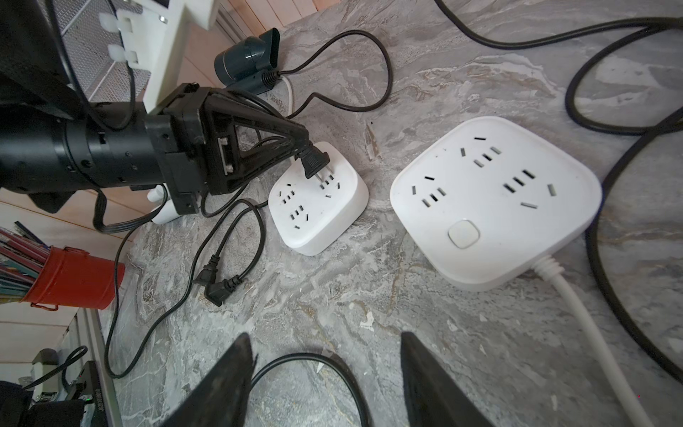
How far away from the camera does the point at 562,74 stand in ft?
0.61

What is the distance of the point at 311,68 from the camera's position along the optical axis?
1.341ft

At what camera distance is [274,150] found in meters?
0.20

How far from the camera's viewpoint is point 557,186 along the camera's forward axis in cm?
13.7

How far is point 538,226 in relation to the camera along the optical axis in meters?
0.14

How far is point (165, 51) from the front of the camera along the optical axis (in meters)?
0.14

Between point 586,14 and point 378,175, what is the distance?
20.4 centimetres

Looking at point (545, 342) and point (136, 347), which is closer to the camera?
point (545, 342)

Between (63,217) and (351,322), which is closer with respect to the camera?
(351,322)

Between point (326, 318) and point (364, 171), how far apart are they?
143 millimetres

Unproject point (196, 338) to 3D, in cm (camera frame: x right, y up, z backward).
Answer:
(-16.3, -15.0, -29.8)

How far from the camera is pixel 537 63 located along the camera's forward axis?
202 millimetres

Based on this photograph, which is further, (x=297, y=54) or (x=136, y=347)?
(x=297, y=54)

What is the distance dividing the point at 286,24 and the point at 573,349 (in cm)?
67.6

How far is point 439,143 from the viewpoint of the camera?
18.8 cm

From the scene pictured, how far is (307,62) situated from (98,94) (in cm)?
42.1

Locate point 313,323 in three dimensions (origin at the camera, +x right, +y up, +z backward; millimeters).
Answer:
(-13, -97, -220)
